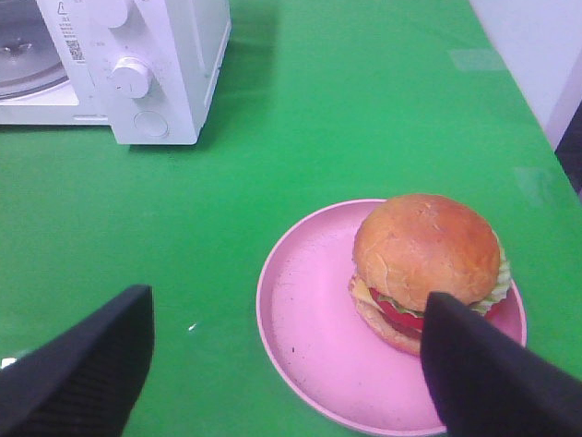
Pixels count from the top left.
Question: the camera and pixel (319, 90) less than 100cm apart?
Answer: yes

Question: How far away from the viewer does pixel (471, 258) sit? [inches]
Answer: 12.5in

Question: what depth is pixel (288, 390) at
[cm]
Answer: 34.8cm

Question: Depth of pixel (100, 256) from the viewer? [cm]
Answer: 44.0cm

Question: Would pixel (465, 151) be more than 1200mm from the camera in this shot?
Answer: no

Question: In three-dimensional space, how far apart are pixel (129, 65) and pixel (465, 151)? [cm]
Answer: 35.9cm

